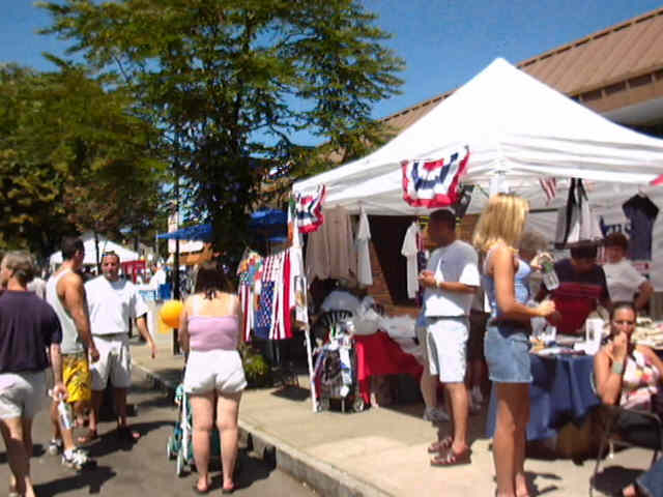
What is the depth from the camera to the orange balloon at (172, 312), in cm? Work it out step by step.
Edges: (172, 299), (172, 329)
True span across the view ≈ 26.8 cm
Span in pixels = 329 - 299 = 30 px
Focal length ≈ 620 px
Depth = focal length * true span / span in pixels = 620 * 26.8 / 30 = 553.9 cm
